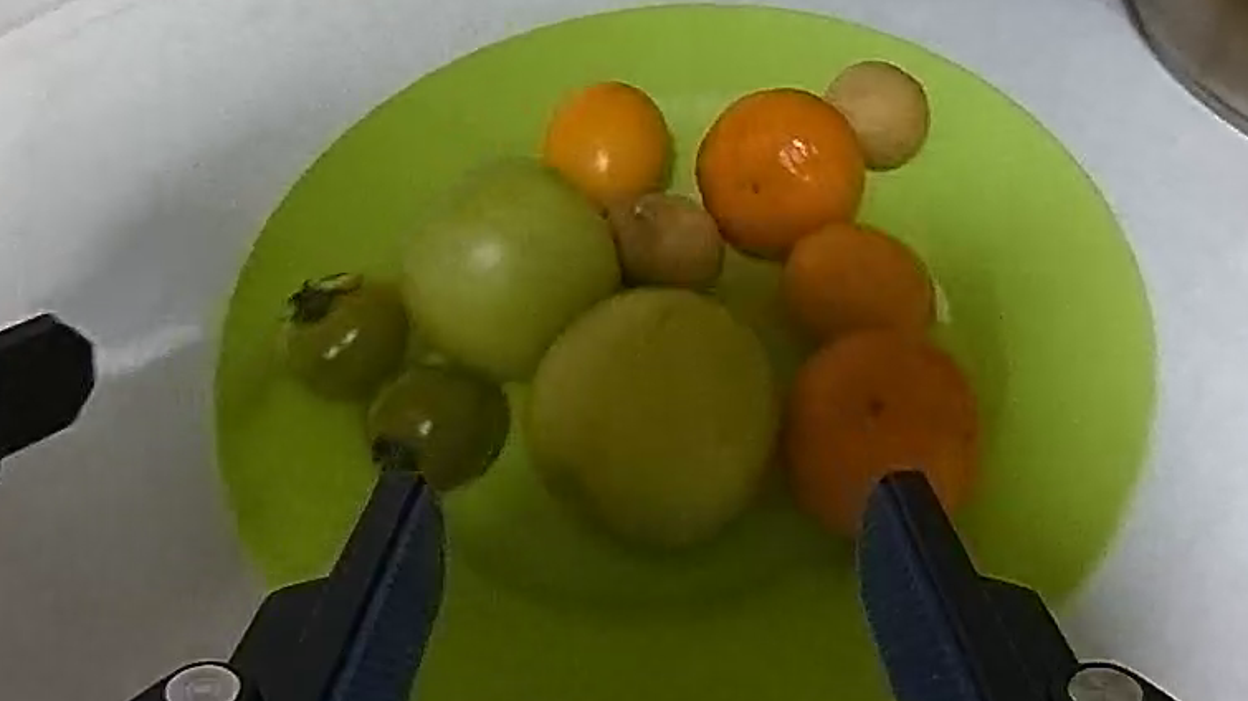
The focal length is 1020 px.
Operator: Direction in the image for moving the green plate located at (604, 660) to the large green fruit located at (650, 407)? Answer up or down.
Robot: up
Operator: if the fingers only open to 7.4 centimeters, is the large green fruit located at (650, 407) narrow enough for them? (yes/no)
Robot: Yes.
